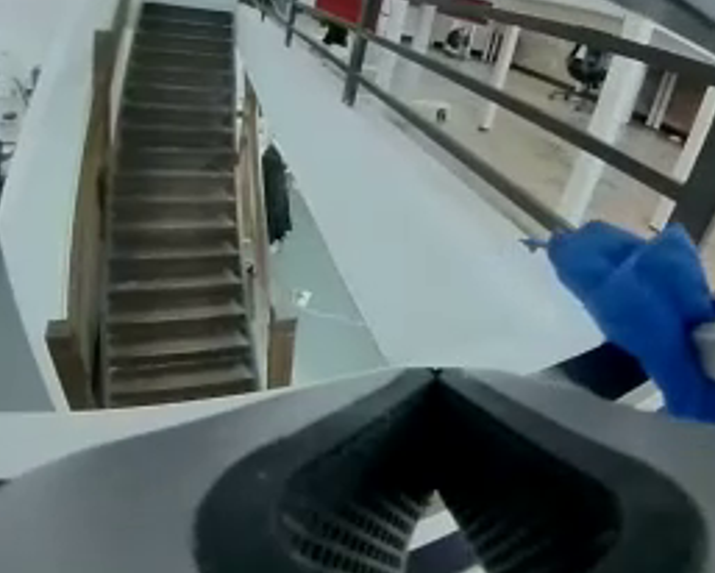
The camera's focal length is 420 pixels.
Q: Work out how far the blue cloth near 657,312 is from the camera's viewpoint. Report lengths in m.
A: About 0.19 m.
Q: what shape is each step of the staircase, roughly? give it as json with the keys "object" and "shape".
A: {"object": "stair step", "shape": "rectangular"}
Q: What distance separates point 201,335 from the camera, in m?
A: Roughly 3.69 m from the viewpoint.
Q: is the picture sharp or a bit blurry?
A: it's a bit blurry, with soft edges and little fine detail.
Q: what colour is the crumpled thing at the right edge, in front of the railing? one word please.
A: blue
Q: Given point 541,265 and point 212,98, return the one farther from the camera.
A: point 212,98
